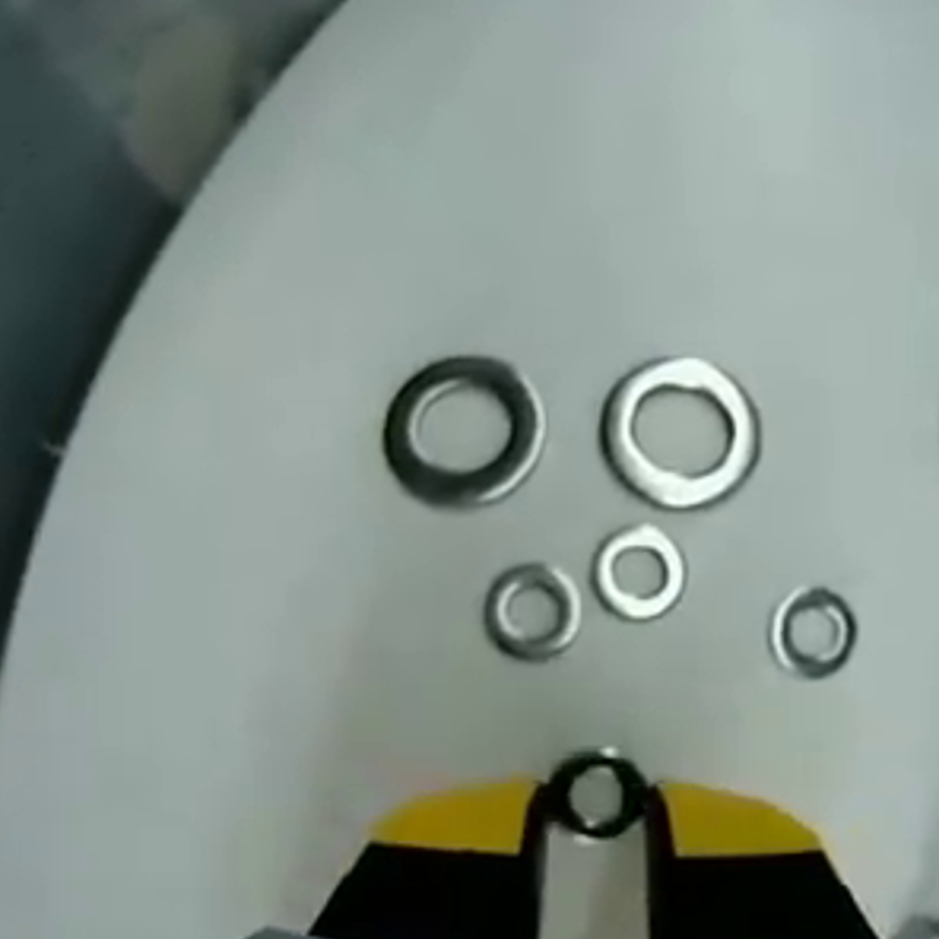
Looking at the picture, what's the actual width of the small washer at (645, 540)?
=> My estimate is 0.7 in.
